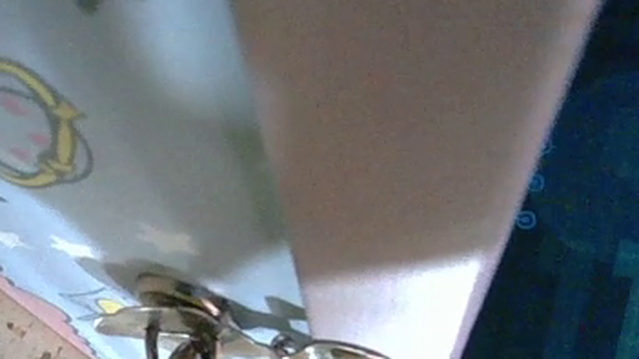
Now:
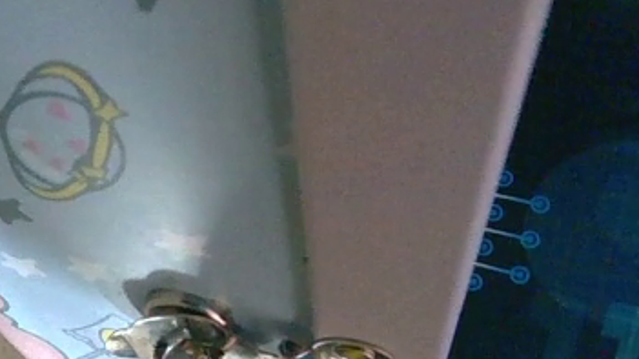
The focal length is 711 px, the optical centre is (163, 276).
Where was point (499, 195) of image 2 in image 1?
hidden
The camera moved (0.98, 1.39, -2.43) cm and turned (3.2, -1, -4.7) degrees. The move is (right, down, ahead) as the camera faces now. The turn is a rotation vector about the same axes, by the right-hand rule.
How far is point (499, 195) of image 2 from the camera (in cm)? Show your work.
In image 1: hidden, so can't triangulate
Depth: about 71.2 cm
